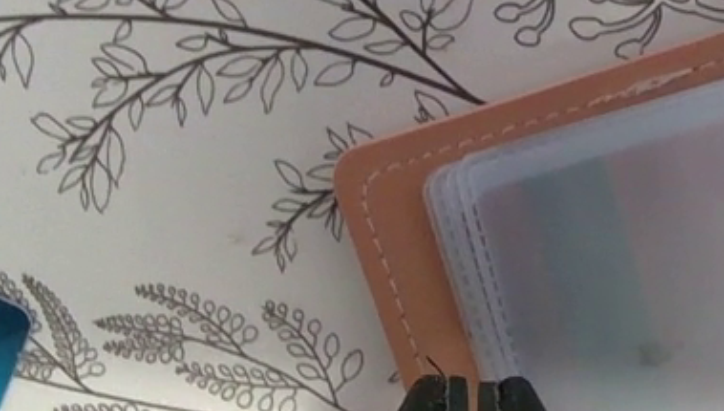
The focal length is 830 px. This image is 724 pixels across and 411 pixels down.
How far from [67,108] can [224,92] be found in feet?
0.07

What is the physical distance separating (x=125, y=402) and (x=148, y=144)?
0.04 metres

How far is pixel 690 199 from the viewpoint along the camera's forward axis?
0.344ft

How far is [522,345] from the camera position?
0.11 meters

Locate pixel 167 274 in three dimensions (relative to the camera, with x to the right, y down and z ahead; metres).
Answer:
(-0.027, 0.009, 0.122)

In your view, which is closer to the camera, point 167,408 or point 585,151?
point 585,151

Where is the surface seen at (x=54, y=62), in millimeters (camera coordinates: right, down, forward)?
(-42, -20, 117)

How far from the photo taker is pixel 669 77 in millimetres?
104

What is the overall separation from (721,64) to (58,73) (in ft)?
0.29

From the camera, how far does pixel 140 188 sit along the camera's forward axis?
12.0cm

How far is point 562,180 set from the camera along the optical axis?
4.21 inches

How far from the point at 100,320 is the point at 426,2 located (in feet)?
0.21

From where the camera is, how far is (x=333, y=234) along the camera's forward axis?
0.387ft

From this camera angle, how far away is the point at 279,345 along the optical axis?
4.83 inches

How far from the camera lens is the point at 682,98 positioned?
0.336ft

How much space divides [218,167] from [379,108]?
24 mm

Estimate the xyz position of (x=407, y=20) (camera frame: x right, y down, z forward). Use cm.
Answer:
(0.6, -2.5, 11.0)

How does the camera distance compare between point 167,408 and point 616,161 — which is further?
point 167,408

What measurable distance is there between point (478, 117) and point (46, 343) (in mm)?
70

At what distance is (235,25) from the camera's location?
11.2 cm
